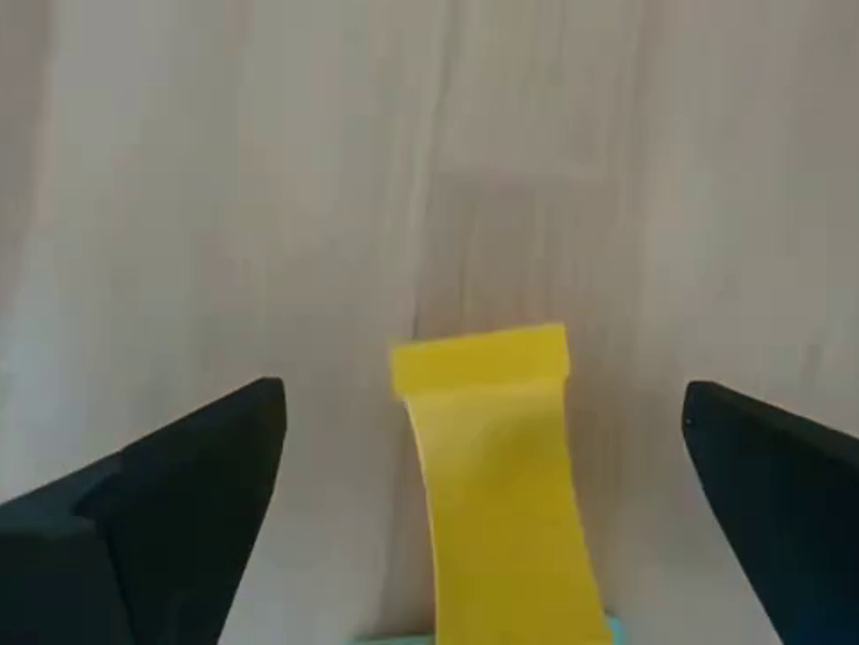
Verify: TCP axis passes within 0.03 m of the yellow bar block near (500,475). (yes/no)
Yes.
